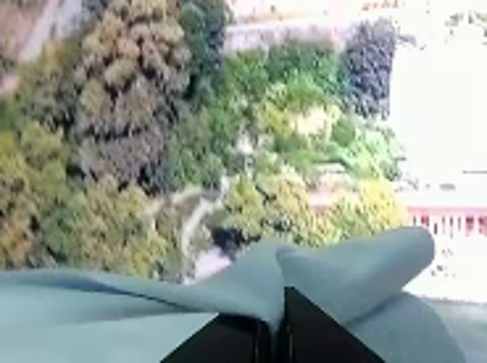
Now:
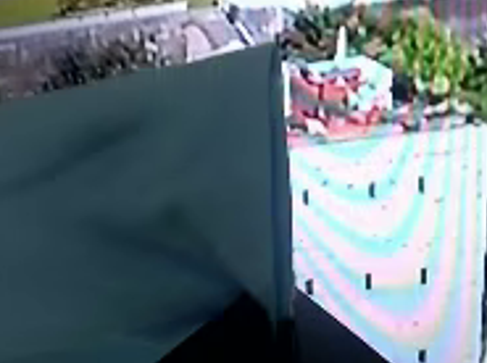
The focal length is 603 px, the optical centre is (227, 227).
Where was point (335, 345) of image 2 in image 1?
on the gripper
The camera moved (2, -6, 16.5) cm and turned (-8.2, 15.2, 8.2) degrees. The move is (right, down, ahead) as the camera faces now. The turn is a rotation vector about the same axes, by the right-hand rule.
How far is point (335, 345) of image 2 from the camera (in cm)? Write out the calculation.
In image 1: it moves with the camera, so can't triangulate
Estimated depth ≈ 13.1 cm
